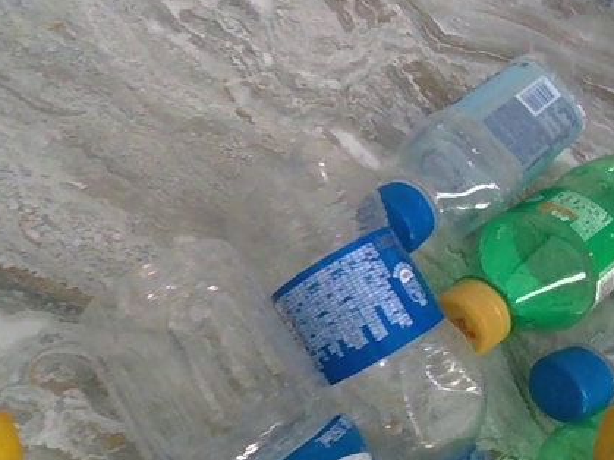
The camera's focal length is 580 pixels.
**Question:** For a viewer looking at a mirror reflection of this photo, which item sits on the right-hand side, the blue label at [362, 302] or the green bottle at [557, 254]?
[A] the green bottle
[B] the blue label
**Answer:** [B]

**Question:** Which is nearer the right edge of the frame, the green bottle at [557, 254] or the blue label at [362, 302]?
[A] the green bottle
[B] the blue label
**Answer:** [A]

